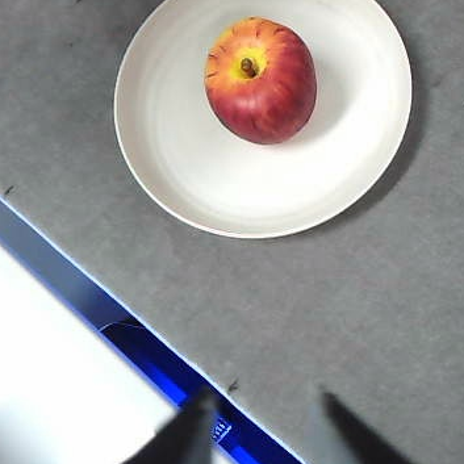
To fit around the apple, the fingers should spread 7.0 cm.
